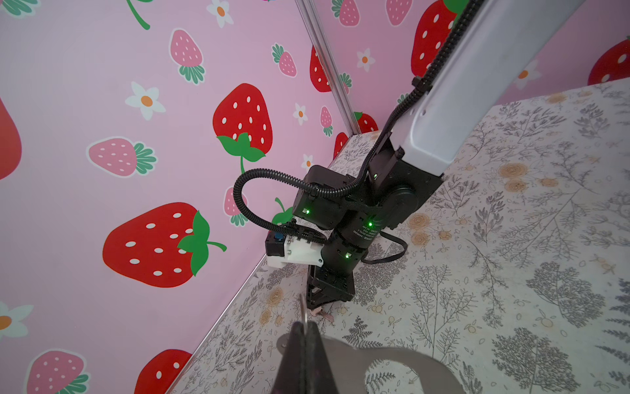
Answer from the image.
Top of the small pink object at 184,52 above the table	473 mm.
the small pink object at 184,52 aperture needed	61 mm.
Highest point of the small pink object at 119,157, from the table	385 mm.
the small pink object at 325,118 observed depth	792 mm.
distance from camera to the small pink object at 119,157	408 mm.
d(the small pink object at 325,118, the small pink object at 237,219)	466 mm.
